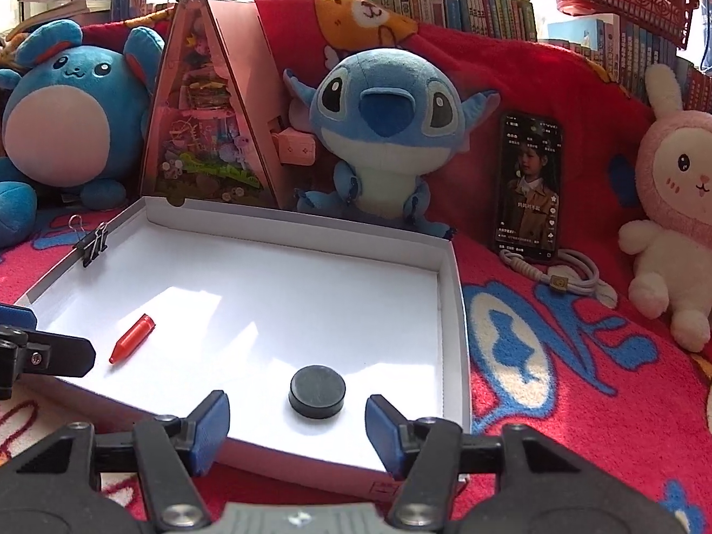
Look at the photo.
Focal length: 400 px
Input: To make the puck bump the crayon by a sideways shove, should the shove go leftward or rightward, as the camera sees it?
Output: Leftward.
Input: Viewed from the camera, which direction does the puck move if it trades places with the crayon: left or right?
Output: Left.
